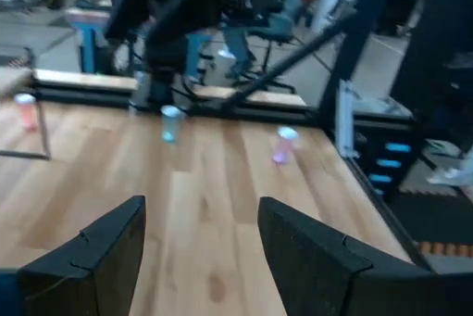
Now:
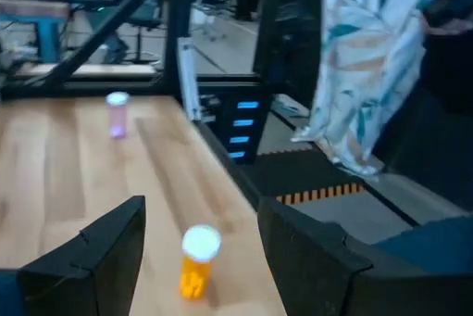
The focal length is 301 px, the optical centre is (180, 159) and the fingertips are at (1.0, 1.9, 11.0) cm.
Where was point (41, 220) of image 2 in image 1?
[231, 219]
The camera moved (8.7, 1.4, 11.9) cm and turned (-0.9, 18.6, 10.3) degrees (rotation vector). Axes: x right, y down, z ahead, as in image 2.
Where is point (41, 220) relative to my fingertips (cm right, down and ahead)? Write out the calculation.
Match in image 1: (231, 219)
Lens distortion: small
With the camera's turn undone = (231, 219) rotated by (0.9, -18.6, -10.3) degrees = (142, 212)
Disparity in x = 142 − 41 = 101 px
Pixels from centre = 142 − 180 = -38 px
Depth = (focal length × move right − pixels from centre × move ahead) / disparity = (301 × 8.7 − (-38) × 11.9) / 101 = (2618.7 − (-452.2)) / 101 = 3070.9 / 101 = 30.4 cm
Right of the camera ≈ -14.2 cm
Down from the camera ≈ 6.2 cm
From the fingertips = (right, down, depth) − fingertips = (-14.2, 6.2, 30.4) − (1.0, 1.9, 11.0) = (-15.2, 4.3, 19.4) cm
Between the fingers? no
